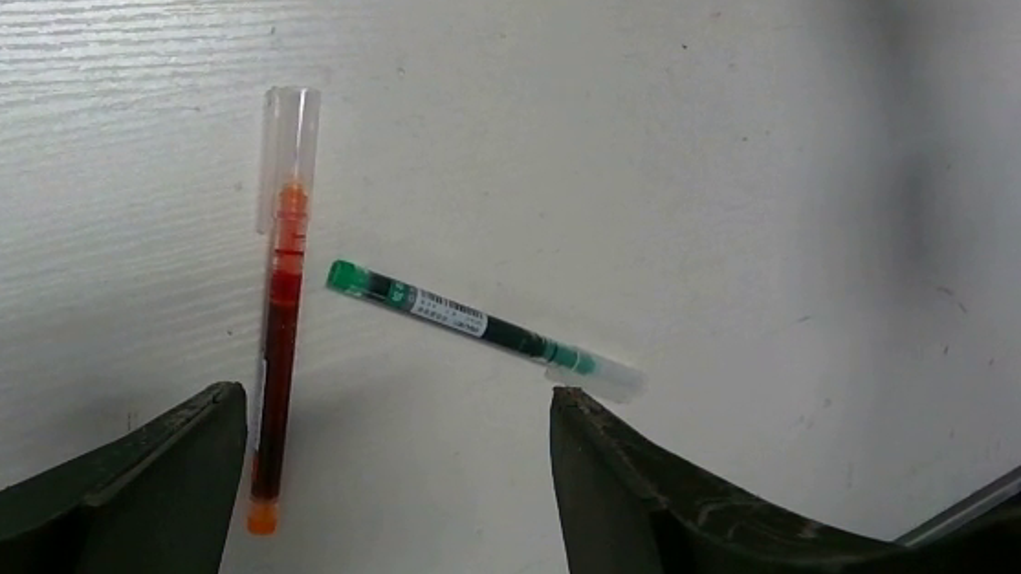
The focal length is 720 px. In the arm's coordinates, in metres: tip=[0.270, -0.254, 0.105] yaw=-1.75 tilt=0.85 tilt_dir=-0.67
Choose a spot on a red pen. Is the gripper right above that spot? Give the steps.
Red pen: at (283, 371)
Spot straight below the gripper: (276, 336)
Error right in the image ≈ 0.002 m
Error up in the image ≈ -0.011 m
Image right, in the arm's axes = (cos(yaw), sin(yaw)) = (cos(-1.75), sin(-1.75)) = (-0.178, -0.984)
Image up, in the arm's axes = (-sin(yaw), cos(yaw)) = (0.984, -0.178)
Move = error right × image right + error up × image up = 0.002 × (-0.178, -0.984) + (-0.011) × (0.984, -0.178) = (-0.011, 0.000) m
Target = tip + move = (0.270, -0.254) + (-0.011, 0.000) = (0.259, -0.254) m
Distance to move = √((-0.011)² + 0.000²) = 0.011 m
Lined up (within 0.02 m)? 0.011 < 0.02, so yes
